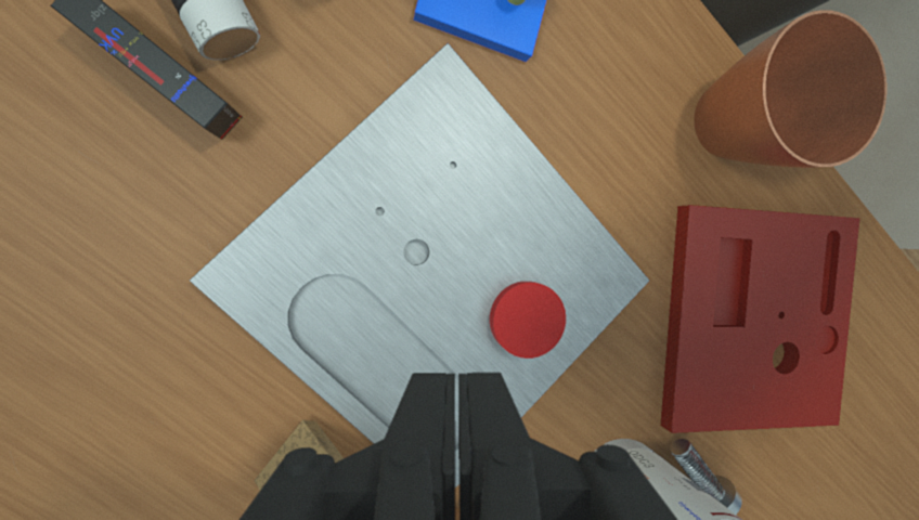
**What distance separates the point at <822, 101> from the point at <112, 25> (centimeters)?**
Approximately 41.9 cm

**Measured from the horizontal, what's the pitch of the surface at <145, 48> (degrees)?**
Approximately 0°

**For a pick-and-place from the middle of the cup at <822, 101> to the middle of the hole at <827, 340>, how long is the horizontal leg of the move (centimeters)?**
Approximately 18.7 cm

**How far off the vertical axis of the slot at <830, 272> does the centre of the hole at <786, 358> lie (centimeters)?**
Approximately 7.4 cm

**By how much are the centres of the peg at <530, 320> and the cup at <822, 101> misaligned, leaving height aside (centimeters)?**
Approximately 21.1 cm

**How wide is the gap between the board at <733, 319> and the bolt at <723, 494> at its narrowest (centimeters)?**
Approximately 0.4 cm

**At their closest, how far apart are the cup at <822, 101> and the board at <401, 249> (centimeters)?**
Approximately 9.4 cm

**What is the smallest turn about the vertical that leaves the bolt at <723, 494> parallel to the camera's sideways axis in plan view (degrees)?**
Approximately 52°

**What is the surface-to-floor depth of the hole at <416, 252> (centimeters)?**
Approximately 0.7 cm

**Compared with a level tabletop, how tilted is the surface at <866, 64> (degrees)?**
Approximately 84°

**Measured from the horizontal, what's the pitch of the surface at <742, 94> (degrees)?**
Approximately 80°

